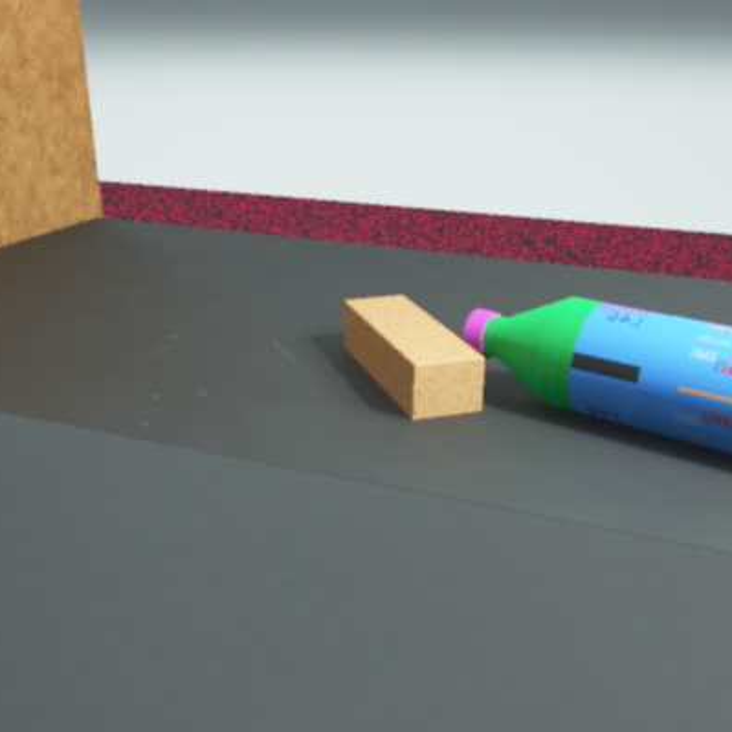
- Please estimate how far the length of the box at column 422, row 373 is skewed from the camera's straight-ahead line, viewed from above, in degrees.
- 19°
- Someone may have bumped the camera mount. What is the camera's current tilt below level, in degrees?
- 21°
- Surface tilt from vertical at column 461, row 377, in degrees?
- 0°
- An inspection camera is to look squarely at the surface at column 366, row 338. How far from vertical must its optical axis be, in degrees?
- 90°
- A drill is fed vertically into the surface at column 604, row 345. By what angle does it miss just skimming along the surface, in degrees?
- 36°
